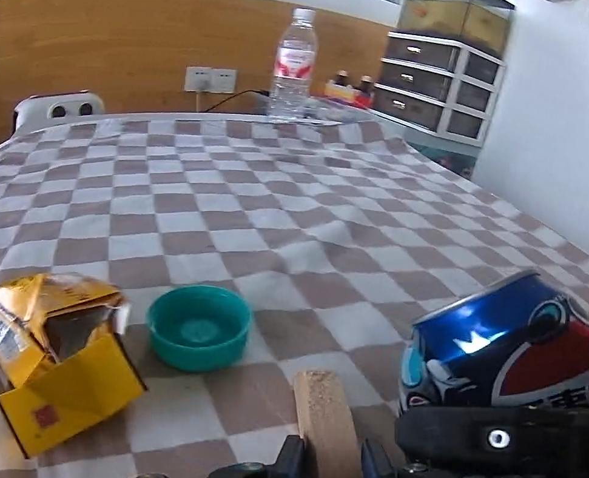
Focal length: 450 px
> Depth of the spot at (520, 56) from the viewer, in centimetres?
114.5 centimeters
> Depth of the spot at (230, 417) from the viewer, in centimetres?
16.8 centimeters
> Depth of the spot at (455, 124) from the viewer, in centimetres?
121.2 centimeters
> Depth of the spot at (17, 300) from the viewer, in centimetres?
17.2 centimeters
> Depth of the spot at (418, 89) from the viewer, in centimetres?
123.5 centimeters
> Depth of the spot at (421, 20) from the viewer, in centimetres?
124.4 centimeters
